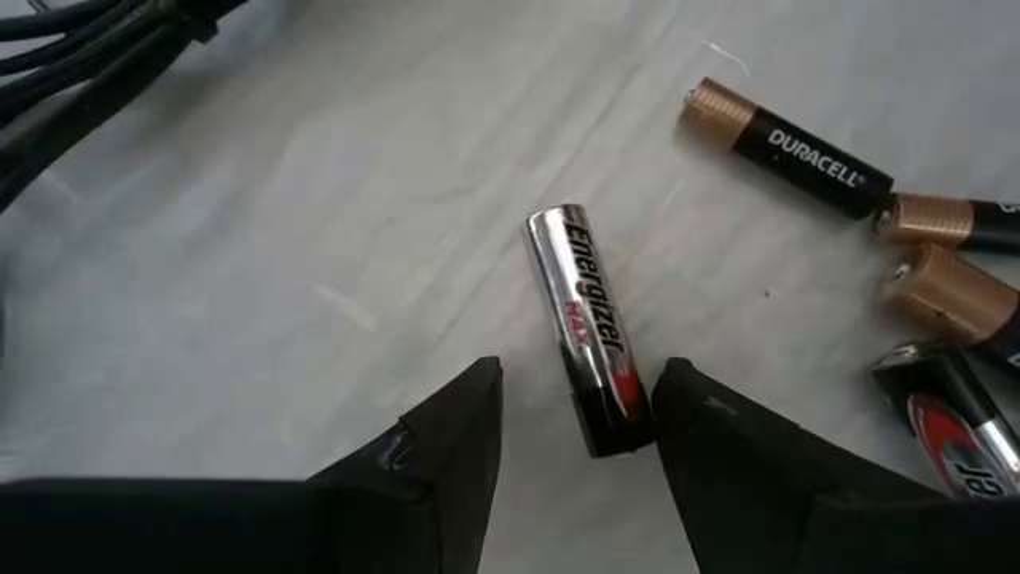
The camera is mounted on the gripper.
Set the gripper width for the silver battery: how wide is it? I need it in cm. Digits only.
1.3

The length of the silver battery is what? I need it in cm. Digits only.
5.3

